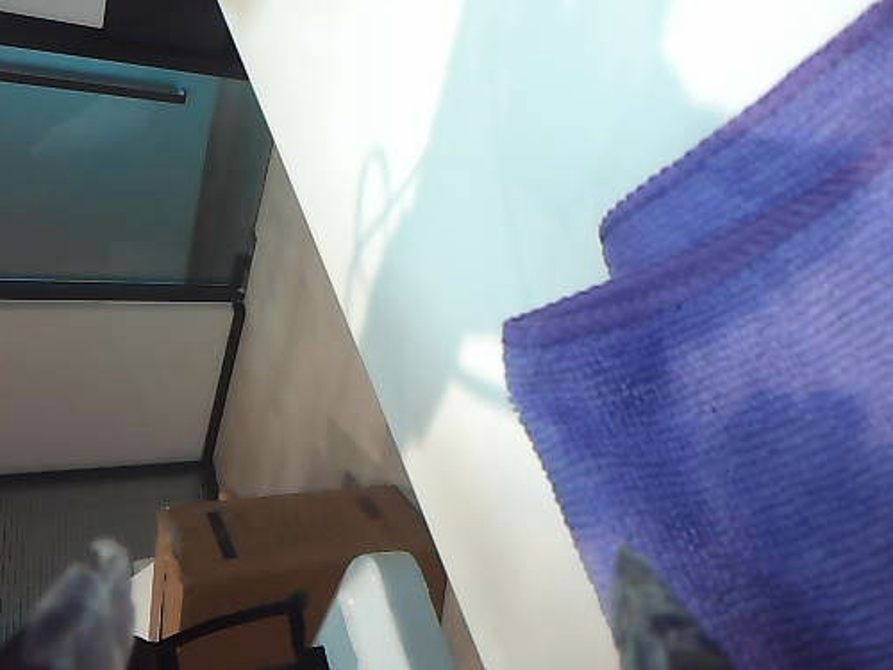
Along the tool axis, the cloth located at x=772, y=410 sits beyond the tool tip by 4.3 cm.
The horizontal offset in the image from the tool tip to the cloth located at x=772, y=410 is 6.3 cm to the right.
